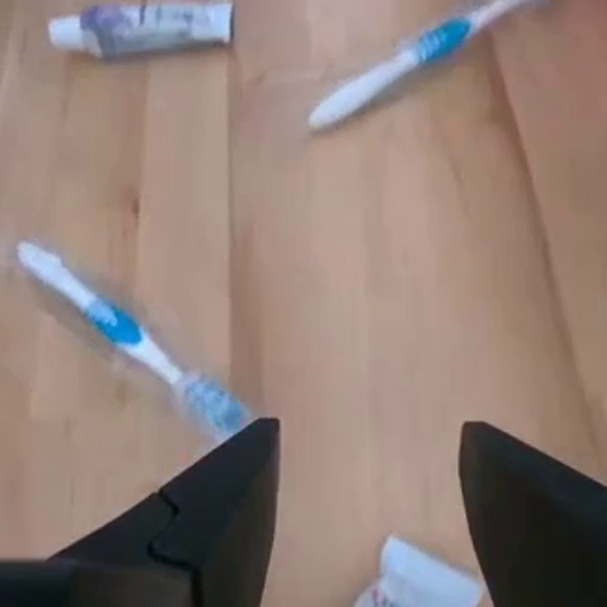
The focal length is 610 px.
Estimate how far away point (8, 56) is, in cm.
36.0
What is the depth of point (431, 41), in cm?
29.0
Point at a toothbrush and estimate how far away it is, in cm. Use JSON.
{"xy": [207, 401], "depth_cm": 24.5}
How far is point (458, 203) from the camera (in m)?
0.267
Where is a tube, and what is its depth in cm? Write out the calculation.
Position in the image: (112, 30)
Edge pixels: (49, 32), (229, 29)
Size in the image = sqrt((229 - 49)^2 + (32 - 29)^2) = 180 px
Actual size: about 10.1 cm
Distance from the camera = focal length * actual size / size in the image = 610 * 10.1 / 180 = 34.2 cm
